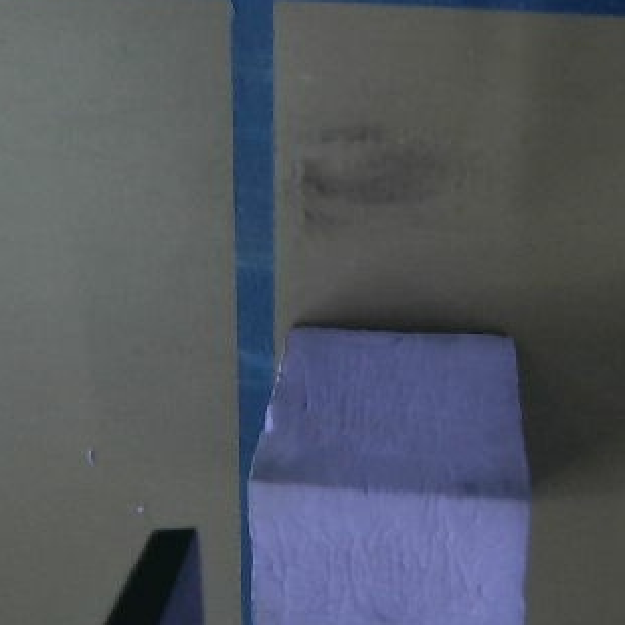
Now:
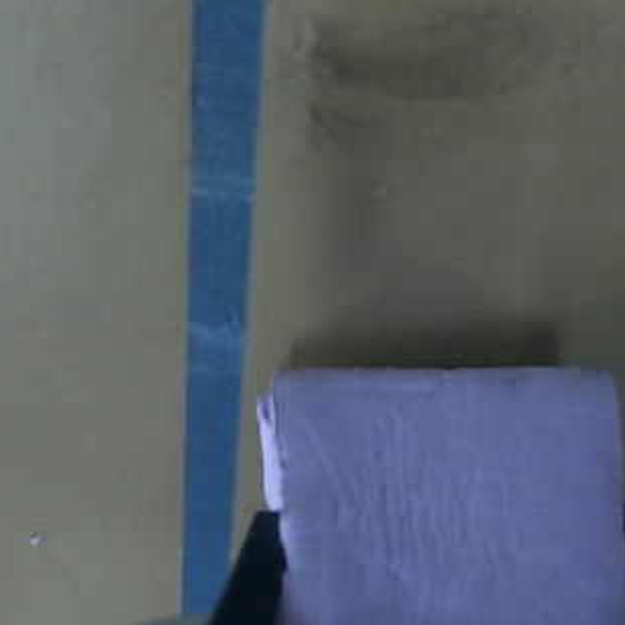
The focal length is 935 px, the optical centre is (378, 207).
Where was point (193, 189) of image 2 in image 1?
[237, 262]
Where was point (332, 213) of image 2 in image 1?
[323, 276]
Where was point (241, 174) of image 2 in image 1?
[266, 253]
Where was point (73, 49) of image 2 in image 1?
[166, 181]
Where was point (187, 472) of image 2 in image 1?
[240, 457]
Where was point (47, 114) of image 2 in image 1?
[151, 219]
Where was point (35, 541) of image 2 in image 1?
[140, 508]
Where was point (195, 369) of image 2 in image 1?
[242, 381]
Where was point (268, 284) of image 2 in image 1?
[286, 323]
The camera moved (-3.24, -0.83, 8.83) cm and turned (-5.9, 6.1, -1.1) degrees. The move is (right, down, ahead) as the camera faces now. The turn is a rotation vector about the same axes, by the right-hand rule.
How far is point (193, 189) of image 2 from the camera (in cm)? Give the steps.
Match in image 1: (237, 262)
Lens distortion: small
With the camera's turn undone = (237, 262) rotated by (5.9, -6.1, 1.1) degrees = (133, 162)
Shift in x = 133 − 193 = -60 px
Pixels from centre = 133 − 378 = -245 px
Depth = (focal length × move right − pixels from centre × move ahead) / shift = (935 × (-3.24) − (-245) × 8.83) / (-60) = (-3029.4 − (-2163.35)) / (-60) = -866.05 / (-60) = 14.4 cm
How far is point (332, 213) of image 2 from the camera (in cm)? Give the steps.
Match in image 1: (323, 276)
Lens distortion: small
With the camera's turn undone = (323, 276) rotated by (5.9, -6.1, 1.1) degrees = (222, 178)
Shift in x = 222 − 332 = -110 px
Pixels from centre = 222 − 378 = -156 px
Depth = (focal length × move right − pixels from centre × move ahead) / shift = (935 × (-3.24) − (-156) × 8.83) / (-110) = (-3029.4 − (-1377.48)) / (-110) = -1651.92 / (-110) = 15.0 cm
